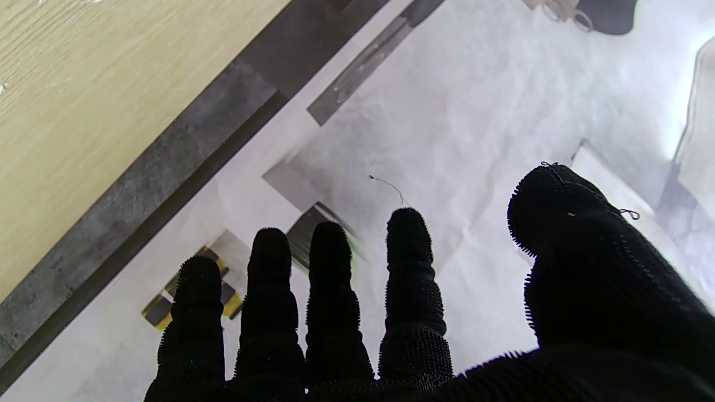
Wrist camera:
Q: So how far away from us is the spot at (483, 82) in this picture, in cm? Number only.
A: 51.4
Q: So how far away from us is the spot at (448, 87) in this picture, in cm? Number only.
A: 49.8
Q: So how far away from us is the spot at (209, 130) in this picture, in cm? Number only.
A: 41.6
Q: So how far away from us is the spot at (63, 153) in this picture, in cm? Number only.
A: 26.9
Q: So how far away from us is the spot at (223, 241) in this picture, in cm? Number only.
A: 40.5
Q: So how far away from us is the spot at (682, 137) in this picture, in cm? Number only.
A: 60.8
